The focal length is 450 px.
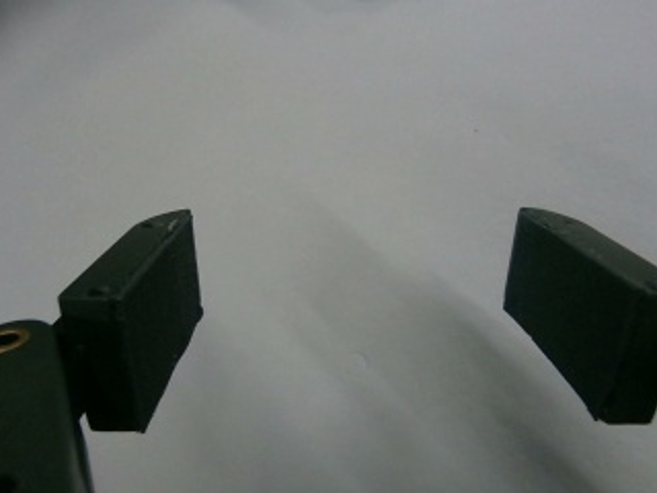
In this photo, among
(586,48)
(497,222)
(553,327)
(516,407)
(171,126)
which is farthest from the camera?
(171,126)

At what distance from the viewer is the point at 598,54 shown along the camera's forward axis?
160 mm

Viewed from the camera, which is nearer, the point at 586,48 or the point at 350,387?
the point at 350,387

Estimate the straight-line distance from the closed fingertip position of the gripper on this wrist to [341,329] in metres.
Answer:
0.029

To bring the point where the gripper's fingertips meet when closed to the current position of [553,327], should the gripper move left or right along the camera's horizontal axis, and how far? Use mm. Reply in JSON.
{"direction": "right", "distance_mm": 34}

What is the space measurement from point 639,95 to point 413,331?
109mm

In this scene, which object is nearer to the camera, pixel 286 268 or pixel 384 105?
pixel 286 268

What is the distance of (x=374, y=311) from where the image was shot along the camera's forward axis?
5.32 inches

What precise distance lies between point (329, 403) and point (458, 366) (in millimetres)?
37

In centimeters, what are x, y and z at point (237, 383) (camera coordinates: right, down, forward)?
(-2.8, 4.1, 13.5)

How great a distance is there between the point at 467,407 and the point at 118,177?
0.163 metres

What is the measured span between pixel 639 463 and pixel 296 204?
0.393ft

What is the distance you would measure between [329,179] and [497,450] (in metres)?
0.100

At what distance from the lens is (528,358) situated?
0.118m

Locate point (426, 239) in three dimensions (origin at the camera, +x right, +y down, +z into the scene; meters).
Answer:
(0.031, -0.002, 0.142)

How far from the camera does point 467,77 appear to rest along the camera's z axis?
169 mm

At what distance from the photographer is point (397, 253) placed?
0.467ft

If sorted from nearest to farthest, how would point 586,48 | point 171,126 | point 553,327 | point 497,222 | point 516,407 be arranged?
point 553,327 < point 516,407 < point 497,222 < point 586,48 < point 171,126

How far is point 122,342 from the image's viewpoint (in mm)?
68

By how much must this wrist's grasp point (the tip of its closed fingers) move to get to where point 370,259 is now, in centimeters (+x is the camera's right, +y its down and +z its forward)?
(0.6, -0.2, 3.1)

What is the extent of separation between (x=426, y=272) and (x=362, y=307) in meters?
0.022

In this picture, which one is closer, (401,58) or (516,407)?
(516,407)

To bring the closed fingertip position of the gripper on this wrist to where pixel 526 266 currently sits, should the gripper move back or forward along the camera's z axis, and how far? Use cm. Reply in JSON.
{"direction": "back", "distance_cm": 2.3}

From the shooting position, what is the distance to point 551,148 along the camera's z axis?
146mm

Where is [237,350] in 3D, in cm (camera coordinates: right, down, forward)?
(-2.9, 3.3, 14.0)

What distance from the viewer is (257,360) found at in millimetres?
137

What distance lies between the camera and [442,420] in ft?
0.382
